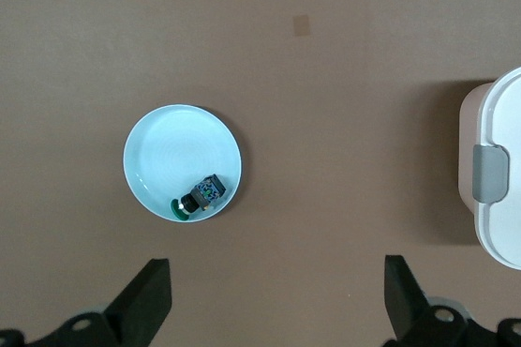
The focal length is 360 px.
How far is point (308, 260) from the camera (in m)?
0.585
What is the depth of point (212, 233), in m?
0.589
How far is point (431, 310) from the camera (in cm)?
10.7
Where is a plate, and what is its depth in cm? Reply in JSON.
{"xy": [180, 144], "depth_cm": 57.0}
